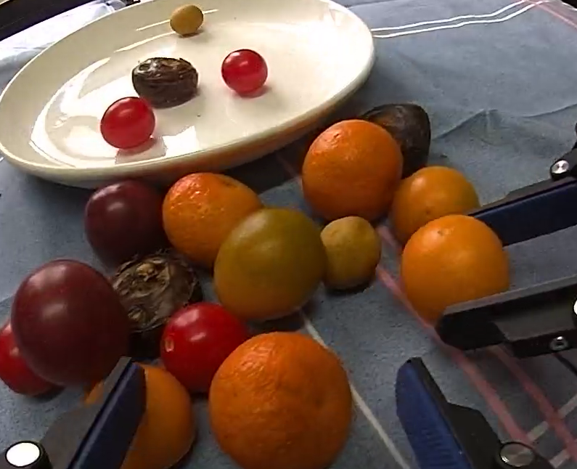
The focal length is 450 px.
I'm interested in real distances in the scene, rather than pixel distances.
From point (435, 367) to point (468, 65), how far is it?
9.69 inches

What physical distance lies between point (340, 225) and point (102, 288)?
0.089m

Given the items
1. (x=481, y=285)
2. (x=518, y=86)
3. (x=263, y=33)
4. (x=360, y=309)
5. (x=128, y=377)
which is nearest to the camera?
(x=128, y=377)

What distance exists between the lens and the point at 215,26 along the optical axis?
0.347 m

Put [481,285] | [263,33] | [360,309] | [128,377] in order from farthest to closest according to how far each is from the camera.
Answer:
[263,33]
[360,309]
[481,285]
[128,377]

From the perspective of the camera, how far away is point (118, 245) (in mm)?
174

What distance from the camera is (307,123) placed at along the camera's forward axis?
203 millimetres

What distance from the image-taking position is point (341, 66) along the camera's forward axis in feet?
0.902

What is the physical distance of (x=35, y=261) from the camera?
19.4 centimetres

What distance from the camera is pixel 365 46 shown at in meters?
0.255

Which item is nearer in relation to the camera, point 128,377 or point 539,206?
point 128,377

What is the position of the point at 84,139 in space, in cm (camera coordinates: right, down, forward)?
(-12.5, -6.0, 25.2)

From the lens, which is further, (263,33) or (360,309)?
(263,33)

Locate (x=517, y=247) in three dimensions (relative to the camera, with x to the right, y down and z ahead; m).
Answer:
(0.104, 0.005, 0.183)

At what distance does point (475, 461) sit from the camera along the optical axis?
71 mm

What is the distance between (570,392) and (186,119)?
240mm

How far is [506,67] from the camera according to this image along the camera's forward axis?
0.973ft

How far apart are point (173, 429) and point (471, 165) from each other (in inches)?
7.53

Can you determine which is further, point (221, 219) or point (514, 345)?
point (221, 219)

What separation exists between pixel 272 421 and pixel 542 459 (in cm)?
6.7

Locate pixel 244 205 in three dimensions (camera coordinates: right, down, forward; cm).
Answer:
(-1.7, -1.2, 17.6)

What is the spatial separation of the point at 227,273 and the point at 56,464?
89mm

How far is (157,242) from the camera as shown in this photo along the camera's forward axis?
0.590ft
